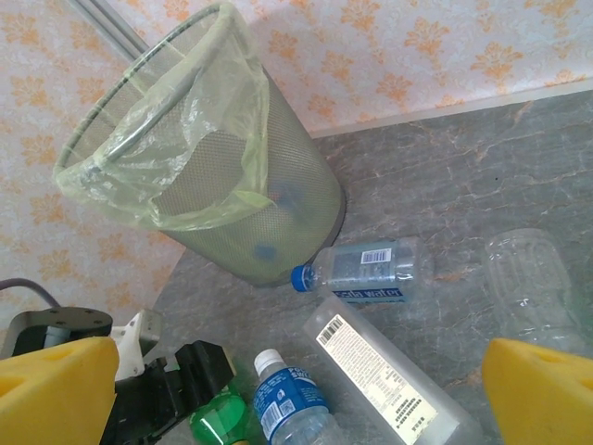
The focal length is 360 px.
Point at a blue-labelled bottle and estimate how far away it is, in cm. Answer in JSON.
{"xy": [385, 271], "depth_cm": 35.5}
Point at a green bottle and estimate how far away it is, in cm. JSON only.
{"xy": [219, 422], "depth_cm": 37.9}
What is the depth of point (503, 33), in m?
0.436
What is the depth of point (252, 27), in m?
0.570
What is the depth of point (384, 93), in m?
0.575
